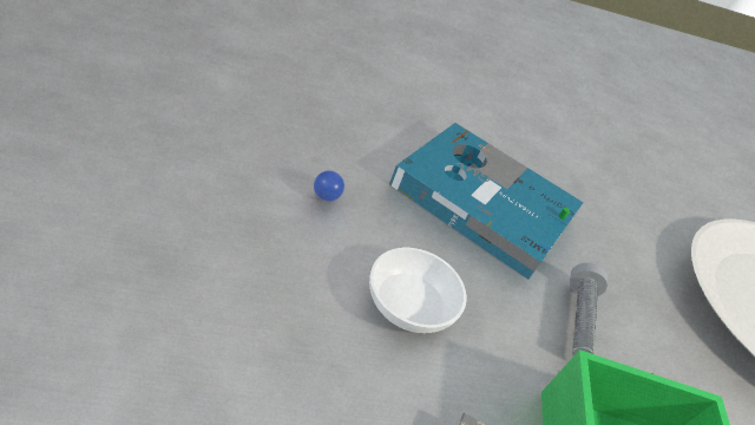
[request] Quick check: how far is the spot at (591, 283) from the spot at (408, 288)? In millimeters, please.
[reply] 159
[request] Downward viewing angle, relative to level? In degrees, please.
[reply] 41
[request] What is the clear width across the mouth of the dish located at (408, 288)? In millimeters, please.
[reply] 71
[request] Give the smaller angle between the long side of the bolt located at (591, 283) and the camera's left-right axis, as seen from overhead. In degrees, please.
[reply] 71
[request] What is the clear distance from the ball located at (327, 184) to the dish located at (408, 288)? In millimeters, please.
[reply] 73
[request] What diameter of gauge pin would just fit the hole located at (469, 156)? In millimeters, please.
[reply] 36
